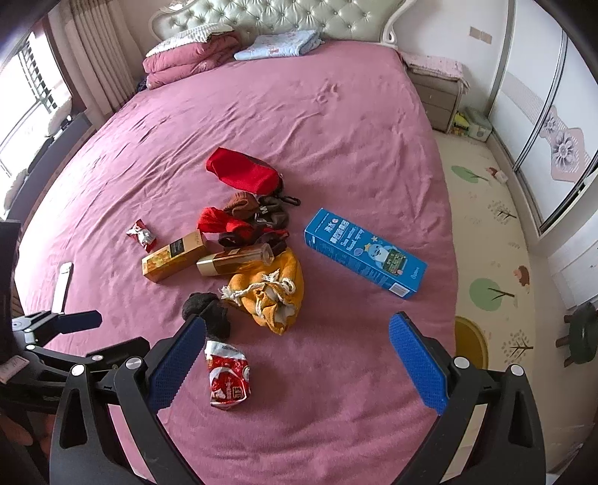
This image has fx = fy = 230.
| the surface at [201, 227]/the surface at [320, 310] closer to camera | The surface at [320, 310]. |
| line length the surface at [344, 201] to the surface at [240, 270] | 0.21m. |
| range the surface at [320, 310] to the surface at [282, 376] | 0.10m. |
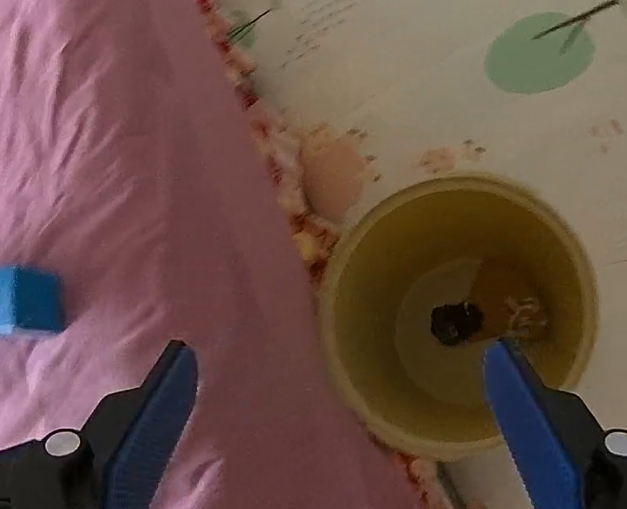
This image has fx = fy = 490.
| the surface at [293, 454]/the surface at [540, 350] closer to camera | The surface at [293, 454]. |
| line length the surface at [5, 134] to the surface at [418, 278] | 0.59m. |
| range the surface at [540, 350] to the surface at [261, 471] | 0.49m. |
